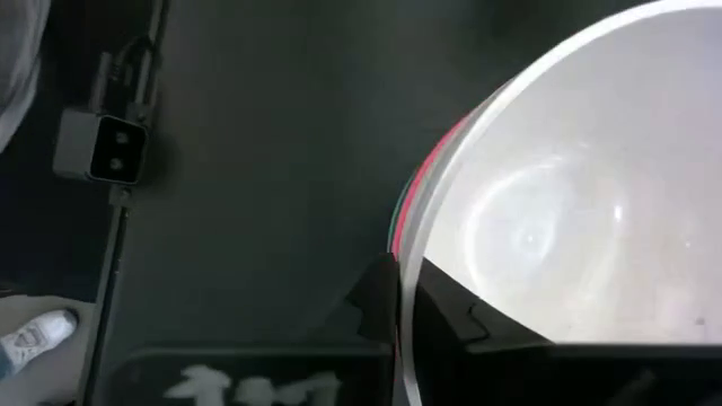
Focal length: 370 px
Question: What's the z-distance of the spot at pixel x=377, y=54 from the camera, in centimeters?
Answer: About 26.1 centimeters from the camera.

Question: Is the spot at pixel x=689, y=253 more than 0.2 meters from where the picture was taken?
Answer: nope

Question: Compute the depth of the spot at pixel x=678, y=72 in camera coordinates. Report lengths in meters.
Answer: 0.105 meters.

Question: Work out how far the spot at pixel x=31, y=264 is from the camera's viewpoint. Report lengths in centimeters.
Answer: It's roughly 51.0 centimeters from the lens.

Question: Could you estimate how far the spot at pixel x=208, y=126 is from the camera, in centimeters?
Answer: I'd estimate 26.8 centimeters.

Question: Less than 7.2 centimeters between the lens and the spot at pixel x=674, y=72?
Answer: nope

